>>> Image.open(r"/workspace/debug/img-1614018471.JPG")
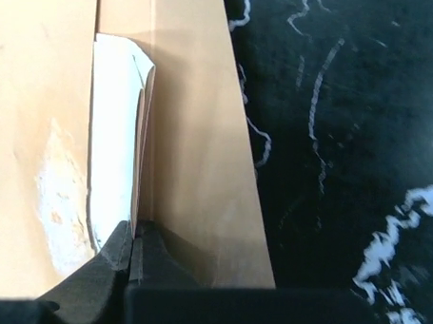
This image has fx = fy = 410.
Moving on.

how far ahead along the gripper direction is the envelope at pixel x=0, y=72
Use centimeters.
5.2 cm.
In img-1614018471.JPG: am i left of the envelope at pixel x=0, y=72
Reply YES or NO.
NO.
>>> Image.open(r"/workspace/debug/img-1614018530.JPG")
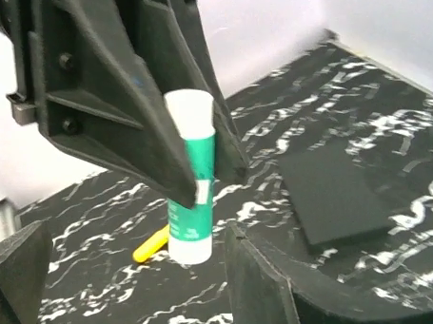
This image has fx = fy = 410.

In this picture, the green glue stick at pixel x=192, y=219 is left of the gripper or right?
Right.
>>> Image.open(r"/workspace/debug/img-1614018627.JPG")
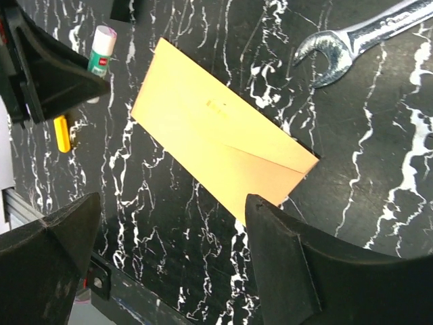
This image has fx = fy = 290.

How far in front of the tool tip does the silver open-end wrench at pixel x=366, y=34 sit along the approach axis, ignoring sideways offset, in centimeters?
13.3 cm.
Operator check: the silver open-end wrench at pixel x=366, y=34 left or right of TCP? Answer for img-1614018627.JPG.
Right.
